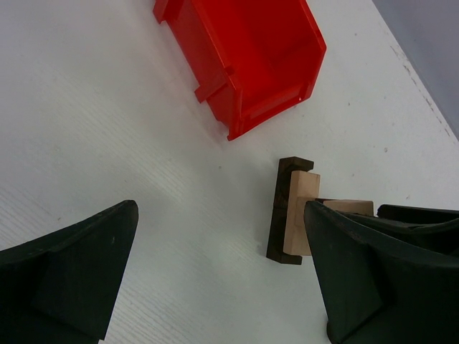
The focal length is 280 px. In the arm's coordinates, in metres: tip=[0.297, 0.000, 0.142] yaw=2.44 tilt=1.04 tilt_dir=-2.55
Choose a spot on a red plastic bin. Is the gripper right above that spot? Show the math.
Red plastic bin: pixel (254, 53)
Going straight down, the gripper lands at: (162, 216)
Offset right in the image ≈ 0.100 m
Offset up in the image ≈ 0.196 m
Image right, in the arm's axes = (cos(yaw), sin(yaw)) = (cos(2.44), sin(2.44)) = (-0.764, 0.645)
Image up, in the arm's axes = (-sin(yaw), cos(yaw)) = (-0.645, -0.764)
Move = offset right × image right + offset up × image up = 0.100 × (-0.764, 0.645) + 0.196 × (-0.645, -0.764) = (-0.203, -0.085) m
Target = tip + move = (0.297, 0.000) + (-0.203, -0.085) = (0.094, -0.085) m
Length of the move = √((-0.203)² + (-0.085)²) = 0.220 m
Lined up (within 0.02 m)? 0.220 ≥ 0.02, so no
